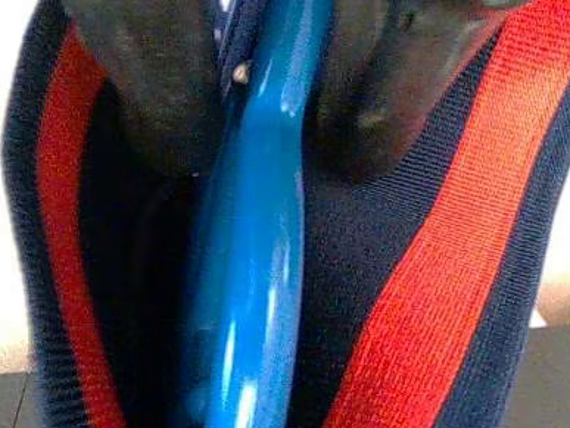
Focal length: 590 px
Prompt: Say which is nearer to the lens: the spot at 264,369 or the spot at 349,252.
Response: spot at 264,369

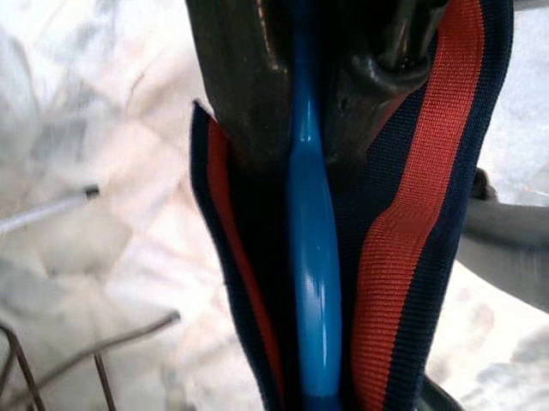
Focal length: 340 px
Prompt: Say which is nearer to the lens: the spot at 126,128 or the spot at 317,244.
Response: spot at 317,244

